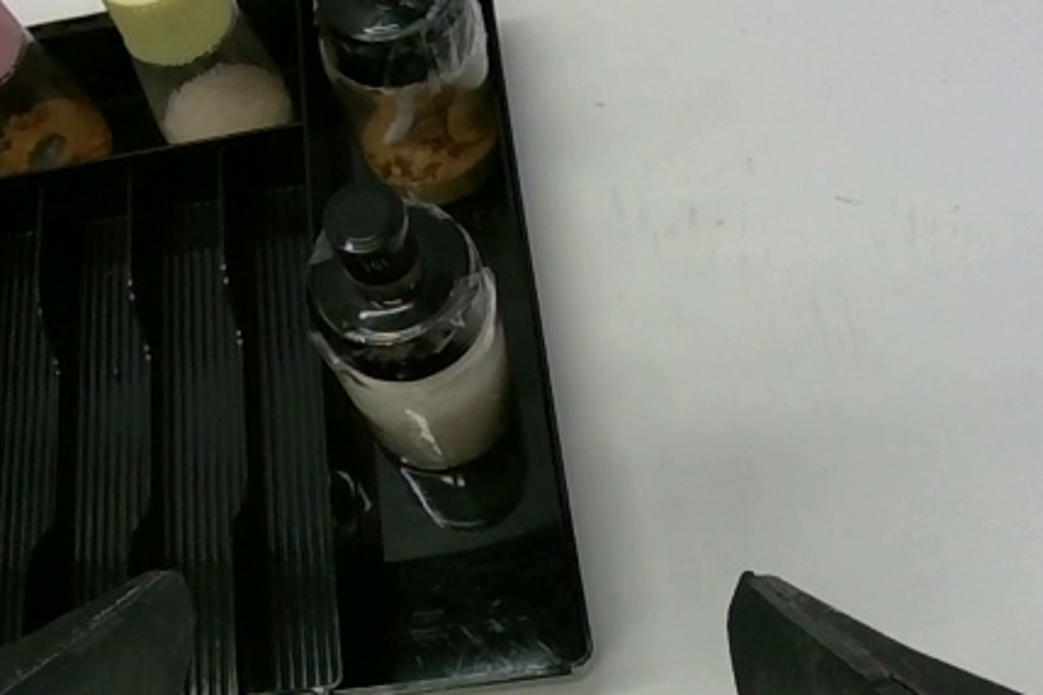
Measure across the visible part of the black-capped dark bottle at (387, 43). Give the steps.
True span ≈ 6.5 cm
Edges: (319, 54), (485, 29)
Span in the image = √((485 − 319)² + (54 − 29)²) = 168 px
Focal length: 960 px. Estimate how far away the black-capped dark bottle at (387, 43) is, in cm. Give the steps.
Distance from the camera = focal length × true span ÷ span in the image = 960 × 6.5 ÷ 168 = 37.1 cm
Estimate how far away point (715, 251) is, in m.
0.42
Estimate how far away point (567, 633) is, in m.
0.37
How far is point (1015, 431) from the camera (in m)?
0.38
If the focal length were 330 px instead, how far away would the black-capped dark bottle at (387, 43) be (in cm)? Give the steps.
Distance from the camera = focal length × true span ÷ span in the image = 330 × 6.5 ÷ 168 = 12.8 cm
